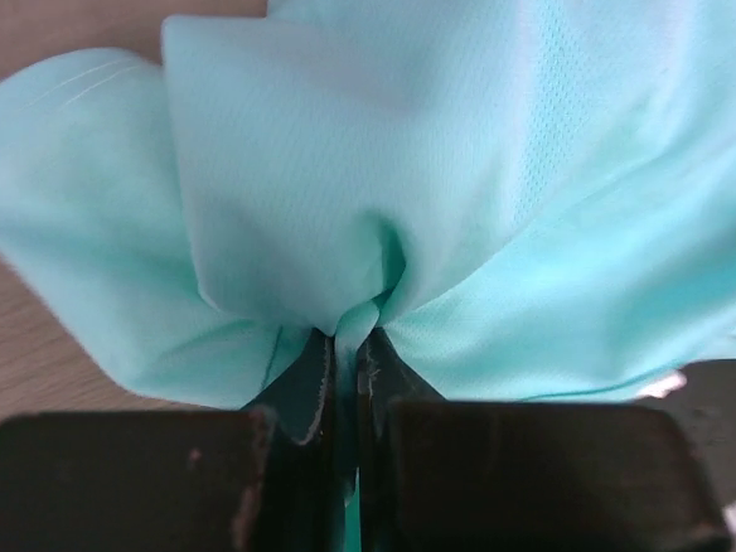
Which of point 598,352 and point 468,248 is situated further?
point 598,352

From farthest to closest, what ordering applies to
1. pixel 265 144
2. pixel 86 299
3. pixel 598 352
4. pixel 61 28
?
pixel 598 352, pixel 61 28, pixel 86 299, pixel 265 144

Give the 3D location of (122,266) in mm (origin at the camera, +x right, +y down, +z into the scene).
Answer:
(-72, -3, 143)

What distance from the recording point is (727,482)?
26.9 cm

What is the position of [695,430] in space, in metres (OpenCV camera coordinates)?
(0.170, 0.080, 0.257)

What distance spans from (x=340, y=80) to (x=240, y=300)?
0.210ft

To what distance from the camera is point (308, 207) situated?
120 mm

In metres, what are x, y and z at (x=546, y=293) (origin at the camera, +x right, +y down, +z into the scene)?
(0.066, 0.006, 0.182)

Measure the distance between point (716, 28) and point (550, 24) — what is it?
65mm

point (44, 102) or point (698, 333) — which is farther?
point (698, 333)

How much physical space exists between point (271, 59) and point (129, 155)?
5.1 centimetres

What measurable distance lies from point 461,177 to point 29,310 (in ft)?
0.556

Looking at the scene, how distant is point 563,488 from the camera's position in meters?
0.032

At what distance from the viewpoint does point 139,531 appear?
0.029m

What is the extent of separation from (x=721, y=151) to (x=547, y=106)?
78mm

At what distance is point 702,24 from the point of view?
15.1cm

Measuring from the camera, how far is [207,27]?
124 millimetres

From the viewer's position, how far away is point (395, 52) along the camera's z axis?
12.8cm

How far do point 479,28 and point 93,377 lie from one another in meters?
0.188

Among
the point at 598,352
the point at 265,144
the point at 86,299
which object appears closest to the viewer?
the point at 265,144

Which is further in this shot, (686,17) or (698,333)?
(698,333)

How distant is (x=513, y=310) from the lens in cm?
18.0

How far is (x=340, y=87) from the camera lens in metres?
0.122
